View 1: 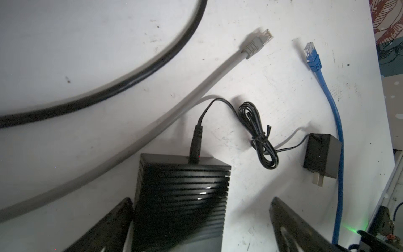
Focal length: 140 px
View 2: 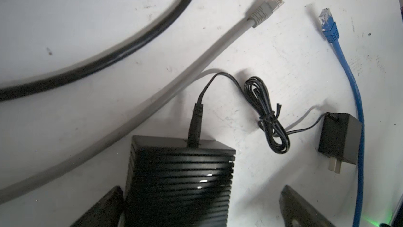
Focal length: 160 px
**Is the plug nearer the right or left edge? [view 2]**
right

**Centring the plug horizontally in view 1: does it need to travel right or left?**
left

